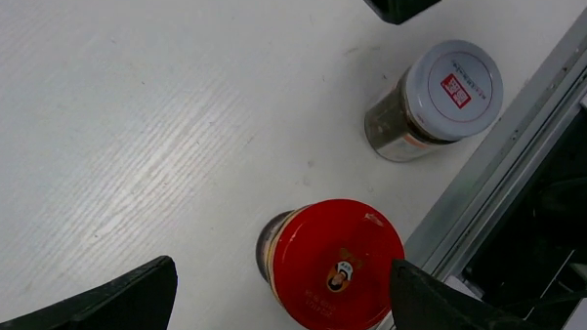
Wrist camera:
Input: How far in front of the tool tip does the small white-lidded jar sit along the gripper's pointing direction, ignoring sideways offset? Give it in m.
Output: 0.128
Input: Which way should I jog the tool to line it up with the small white-lidded jar, left or right?
Output: right
